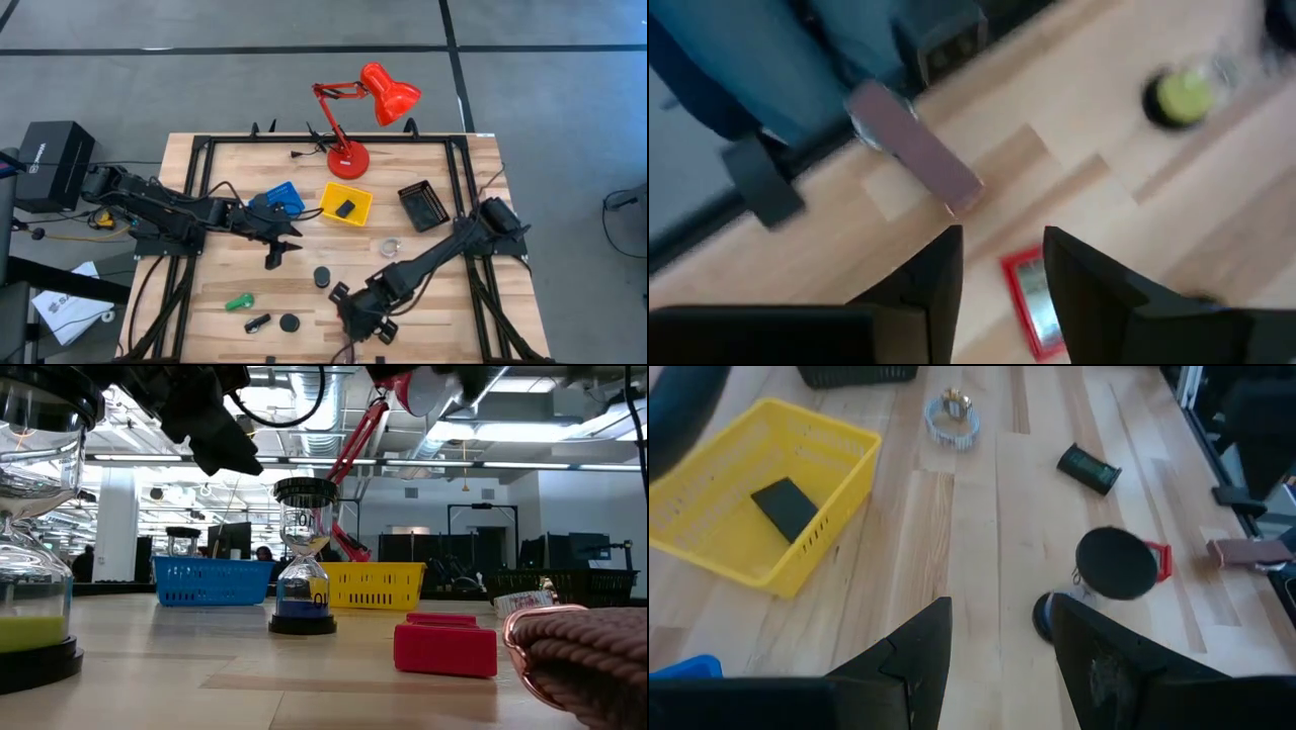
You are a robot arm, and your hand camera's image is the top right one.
To be in line with the red rectangle at (1034,288), the fingertips should slide 2.5 cm to the right.
Aligning the fingers with the red rectangle at (1034,288), as seen in the wrist camera, takes a vertical move of 6.6 cm down.
The forward offset of the red rectangle at (1034,288) from the gripper's fingertips along the tool axis is 6.0 cm.
